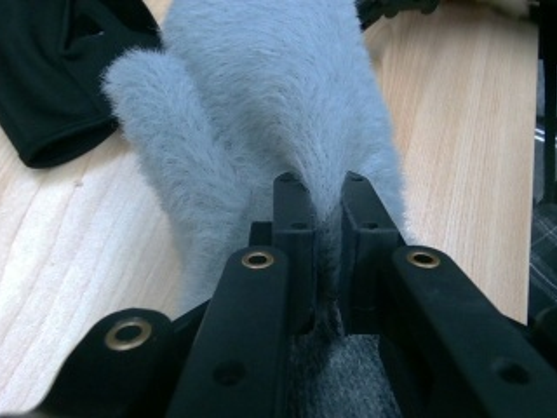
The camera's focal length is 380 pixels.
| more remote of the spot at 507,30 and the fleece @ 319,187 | The spot at 507,30. |
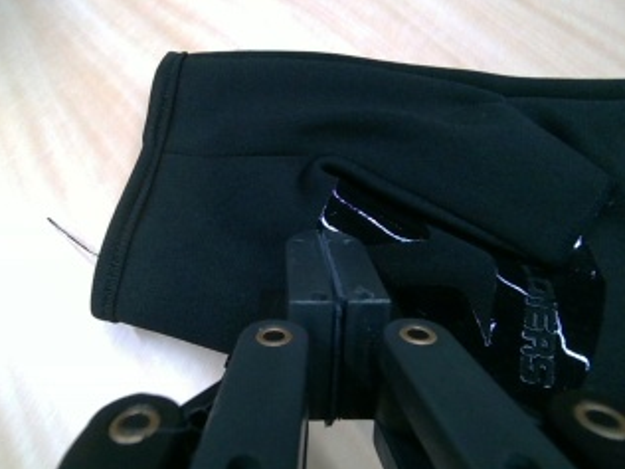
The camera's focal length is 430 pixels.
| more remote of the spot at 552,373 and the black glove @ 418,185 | The black glove @ 418,185. |
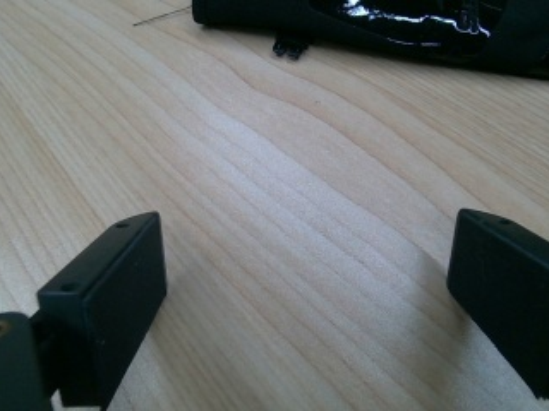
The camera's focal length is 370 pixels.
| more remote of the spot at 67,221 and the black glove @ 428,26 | The black glove @ 428,26. |
